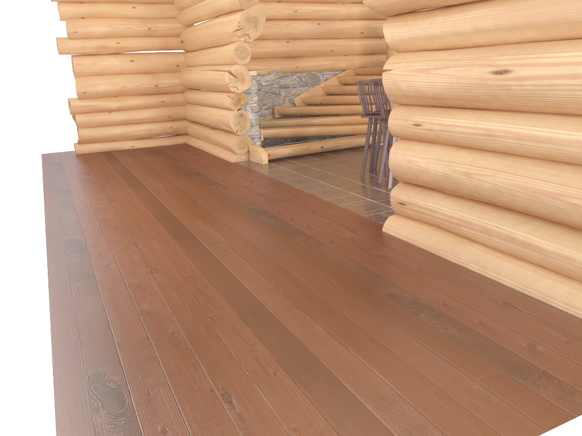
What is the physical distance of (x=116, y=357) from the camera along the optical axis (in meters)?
2.89

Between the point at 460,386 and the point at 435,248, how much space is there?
6.05 ft

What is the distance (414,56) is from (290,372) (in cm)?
287

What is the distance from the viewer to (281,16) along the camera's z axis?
974cm

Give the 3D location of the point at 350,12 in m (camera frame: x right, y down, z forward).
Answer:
(1.23, -4.22, 10.32)

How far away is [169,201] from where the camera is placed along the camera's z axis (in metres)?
6.31

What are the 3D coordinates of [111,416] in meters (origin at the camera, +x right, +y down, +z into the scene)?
(-0.85, 0.94, 2.40)

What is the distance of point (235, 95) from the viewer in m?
8.48

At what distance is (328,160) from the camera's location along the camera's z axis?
8.48 m

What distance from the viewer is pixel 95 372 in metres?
2.76

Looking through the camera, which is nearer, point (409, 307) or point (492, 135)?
point (409, 307)

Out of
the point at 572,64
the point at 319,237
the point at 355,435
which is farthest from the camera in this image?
the point at 319,237

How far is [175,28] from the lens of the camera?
1064 centimetres

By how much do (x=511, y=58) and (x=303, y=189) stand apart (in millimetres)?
3568

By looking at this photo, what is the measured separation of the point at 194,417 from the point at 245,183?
499 cm

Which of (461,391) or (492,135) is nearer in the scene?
(461,391)

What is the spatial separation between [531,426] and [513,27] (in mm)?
2523

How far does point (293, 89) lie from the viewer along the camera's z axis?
10327mm

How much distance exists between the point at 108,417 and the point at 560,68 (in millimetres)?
3127

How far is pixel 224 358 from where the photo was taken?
2.83 meters

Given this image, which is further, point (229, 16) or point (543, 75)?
point (229, 16)

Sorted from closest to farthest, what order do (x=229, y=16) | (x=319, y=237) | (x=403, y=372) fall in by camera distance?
(x=403, y=372), (x=319, y=237), (x=229, y=16)

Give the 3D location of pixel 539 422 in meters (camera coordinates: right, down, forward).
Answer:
(1.10, 0.90, 2.22)
